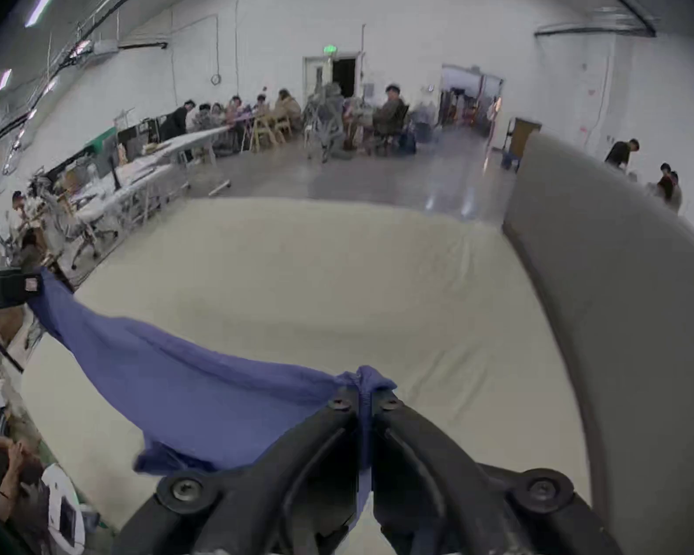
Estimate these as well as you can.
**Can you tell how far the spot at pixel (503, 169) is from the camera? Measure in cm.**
Approx. 418.2 cm.

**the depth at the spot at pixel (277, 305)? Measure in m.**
Approx. 0.714 m.

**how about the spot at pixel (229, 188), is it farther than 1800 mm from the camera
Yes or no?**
Yes.

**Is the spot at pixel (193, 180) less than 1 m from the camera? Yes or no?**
No.

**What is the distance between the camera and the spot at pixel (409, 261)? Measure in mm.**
Approx. 874 mm.

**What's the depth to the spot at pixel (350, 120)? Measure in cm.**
Approx. 338.2 cm.

